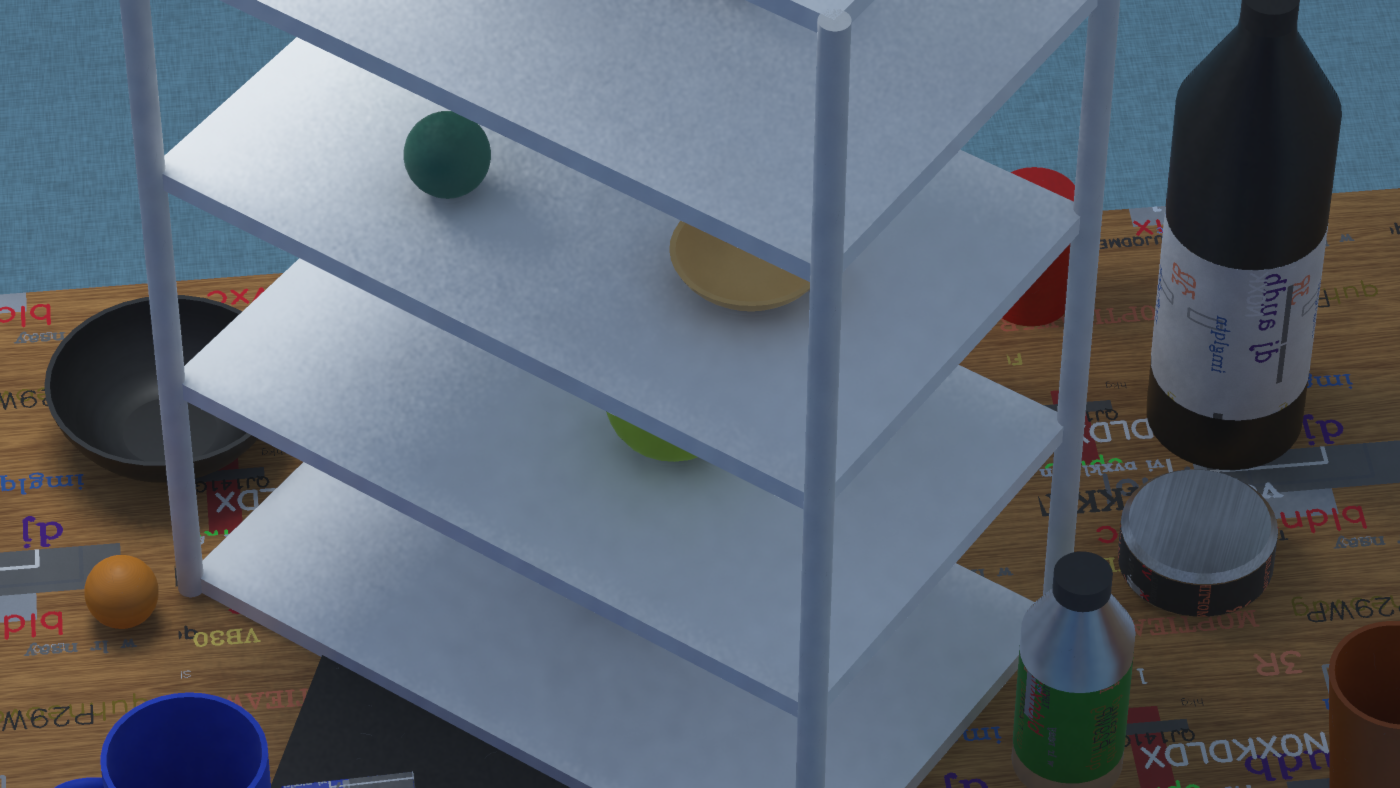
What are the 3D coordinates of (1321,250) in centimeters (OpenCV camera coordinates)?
(33.5, -7.7, 277.7)

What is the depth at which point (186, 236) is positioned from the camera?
3.93 m

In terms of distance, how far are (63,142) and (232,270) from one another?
0.654ft

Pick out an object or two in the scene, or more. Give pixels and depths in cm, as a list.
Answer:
- bottle (1073, 680): 262.7 cm

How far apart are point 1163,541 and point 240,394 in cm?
50.6

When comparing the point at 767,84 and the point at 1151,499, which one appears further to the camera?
the point at 1151,499

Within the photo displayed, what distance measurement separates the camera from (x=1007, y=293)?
2.52 meters

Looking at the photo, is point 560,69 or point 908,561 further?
point 908,561

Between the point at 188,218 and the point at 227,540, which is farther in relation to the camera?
the point at 188,218

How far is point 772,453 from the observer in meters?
2.44

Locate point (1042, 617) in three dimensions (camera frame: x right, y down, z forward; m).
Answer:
(0.175, 0.114, 2.629)

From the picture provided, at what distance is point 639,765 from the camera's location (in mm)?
2696

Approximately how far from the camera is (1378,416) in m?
2.89

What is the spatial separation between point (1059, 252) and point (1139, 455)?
0.34 metres

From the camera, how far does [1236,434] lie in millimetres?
2843

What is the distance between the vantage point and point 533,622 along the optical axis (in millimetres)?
2766

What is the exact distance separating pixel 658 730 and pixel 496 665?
9.8 centimetres

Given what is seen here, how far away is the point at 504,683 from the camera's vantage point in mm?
2735
